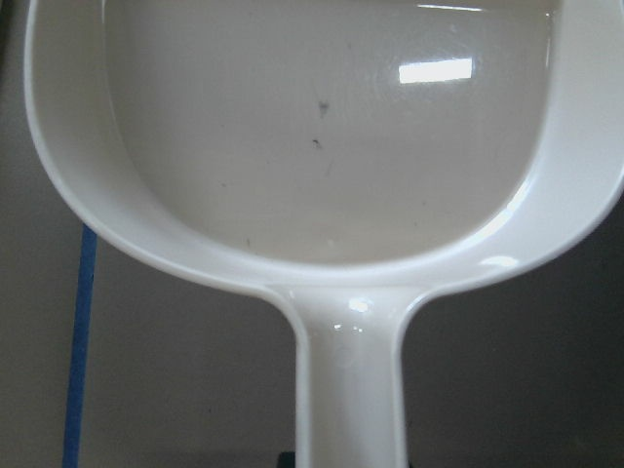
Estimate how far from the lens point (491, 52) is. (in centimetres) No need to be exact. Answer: 21cm from the camera.
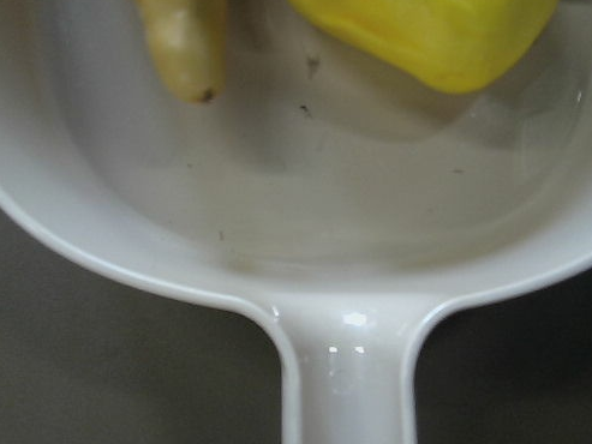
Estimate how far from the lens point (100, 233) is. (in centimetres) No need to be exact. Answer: 17cm from the camera.
